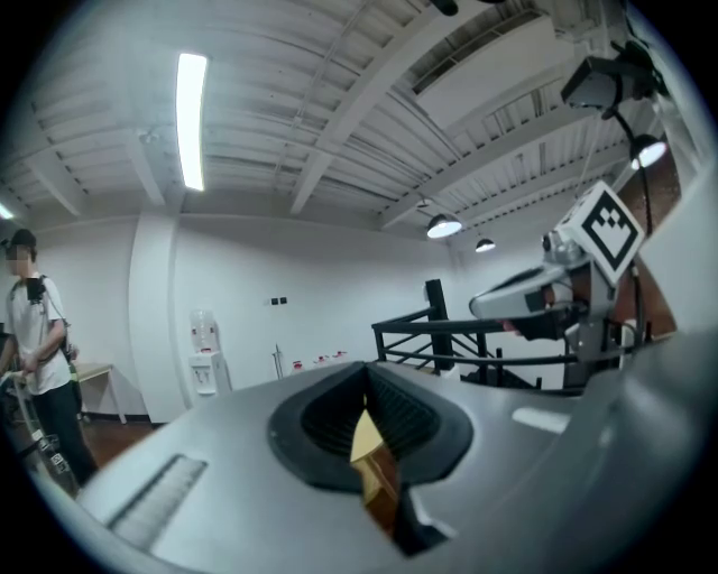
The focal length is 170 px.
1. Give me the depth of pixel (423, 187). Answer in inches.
95.1 in
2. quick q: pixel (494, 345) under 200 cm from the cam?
Nope
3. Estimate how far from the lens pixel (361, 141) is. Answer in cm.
154.1 cm
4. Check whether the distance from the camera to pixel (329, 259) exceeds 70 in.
Yep
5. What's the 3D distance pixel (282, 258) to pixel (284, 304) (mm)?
629 mm
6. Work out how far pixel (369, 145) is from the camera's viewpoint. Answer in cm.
160.6 cm
